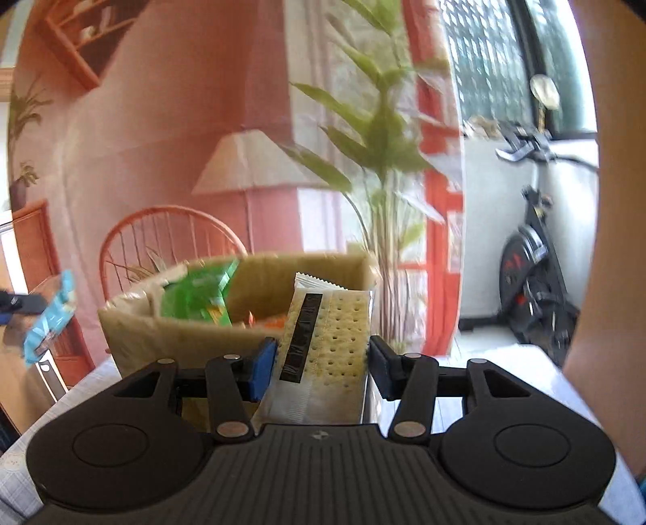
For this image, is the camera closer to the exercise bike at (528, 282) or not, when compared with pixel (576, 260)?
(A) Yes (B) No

(A) Yes

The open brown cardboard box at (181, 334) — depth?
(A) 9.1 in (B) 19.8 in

(A) 9.1 in

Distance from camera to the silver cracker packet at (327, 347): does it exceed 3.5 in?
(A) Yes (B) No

(A) Yes

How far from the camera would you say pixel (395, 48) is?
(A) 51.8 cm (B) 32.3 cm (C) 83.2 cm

(A) 51.8 cm

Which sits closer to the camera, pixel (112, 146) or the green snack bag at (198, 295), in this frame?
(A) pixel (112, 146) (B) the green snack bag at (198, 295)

(B) the green snack bag at (198, 295)

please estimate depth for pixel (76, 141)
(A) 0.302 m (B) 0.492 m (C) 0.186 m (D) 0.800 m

(B) 0.492 m

